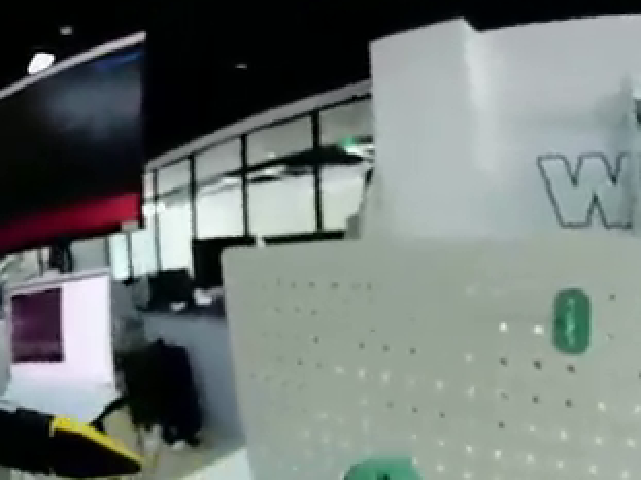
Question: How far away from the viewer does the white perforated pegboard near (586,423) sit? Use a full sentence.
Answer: The camera sees the white perforated pegboard near (586,423) at a depth of 0.24 m.

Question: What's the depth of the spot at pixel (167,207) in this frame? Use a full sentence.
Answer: The camera's distance to the spot at pixel (167,207) comes out to 5.72 m.

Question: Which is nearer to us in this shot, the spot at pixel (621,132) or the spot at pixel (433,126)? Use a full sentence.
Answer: Comparing the spot at pixel (621,132) and the spot at pixel (433,126), the smaller distance from the camera belongs to the spot at pixel (621,132).

